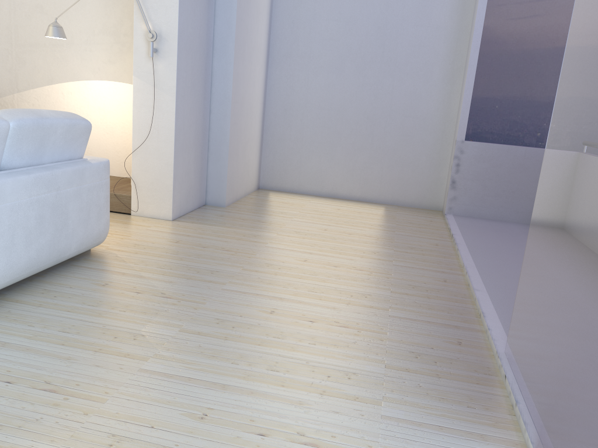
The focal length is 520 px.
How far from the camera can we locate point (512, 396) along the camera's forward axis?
1.92 metres

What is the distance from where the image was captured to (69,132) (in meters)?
2.81

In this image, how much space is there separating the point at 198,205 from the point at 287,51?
204 centimetres

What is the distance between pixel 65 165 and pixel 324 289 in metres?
1.55

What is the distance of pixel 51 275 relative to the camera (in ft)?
9.07

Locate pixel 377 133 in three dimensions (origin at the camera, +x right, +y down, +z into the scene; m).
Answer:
(0.83, -0.96, 5.50)

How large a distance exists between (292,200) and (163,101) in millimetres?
1862

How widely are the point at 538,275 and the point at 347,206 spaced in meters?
3.43

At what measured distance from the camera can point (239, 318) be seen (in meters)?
2.45

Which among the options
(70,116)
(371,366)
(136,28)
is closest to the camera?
(371,366)

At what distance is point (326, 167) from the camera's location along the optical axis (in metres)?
5.69

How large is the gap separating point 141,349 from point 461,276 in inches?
83.8

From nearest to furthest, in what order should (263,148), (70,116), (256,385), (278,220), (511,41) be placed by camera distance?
(256,385)
(70,116)
(278,220)
(263,148)
(511,41)

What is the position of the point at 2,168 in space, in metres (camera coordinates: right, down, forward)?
(-1.41, -0.26, 2.47)

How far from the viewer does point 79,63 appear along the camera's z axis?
4.73m

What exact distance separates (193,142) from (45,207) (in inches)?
74.0

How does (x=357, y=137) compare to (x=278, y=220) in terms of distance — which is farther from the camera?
(x=357, y=137)

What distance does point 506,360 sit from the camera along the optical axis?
86.0 inches

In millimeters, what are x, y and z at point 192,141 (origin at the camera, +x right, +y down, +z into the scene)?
(-884, -686, 4298)

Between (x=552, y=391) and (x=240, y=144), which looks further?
(x=240, y=144)

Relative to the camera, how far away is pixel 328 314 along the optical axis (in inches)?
102

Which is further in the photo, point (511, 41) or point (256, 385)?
point (511, 41)

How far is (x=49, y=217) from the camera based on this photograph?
8.58 feet
